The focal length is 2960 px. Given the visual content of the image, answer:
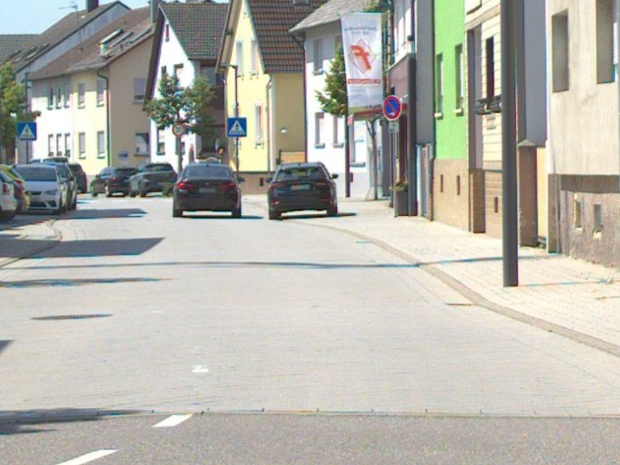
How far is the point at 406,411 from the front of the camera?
16.3 meters

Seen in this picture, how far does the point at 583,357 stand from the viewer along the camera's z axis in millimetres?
21383

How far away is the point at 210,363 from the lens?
20350 millimetres

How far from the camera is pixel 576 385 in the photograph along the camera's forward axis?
18.3 m

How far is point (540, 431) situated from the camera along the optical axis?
50.6ft

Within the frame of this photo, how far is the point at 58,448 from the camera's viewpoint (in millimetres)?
14785

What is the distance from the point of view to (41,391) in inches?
721

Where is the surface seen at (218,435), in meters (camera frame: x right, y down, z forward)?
(-0.46, 1.02, 15.06)

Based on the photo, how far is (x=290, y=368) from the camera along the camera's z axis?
64.3 feet

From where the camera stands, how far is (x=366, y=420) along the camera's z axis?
51.8ft
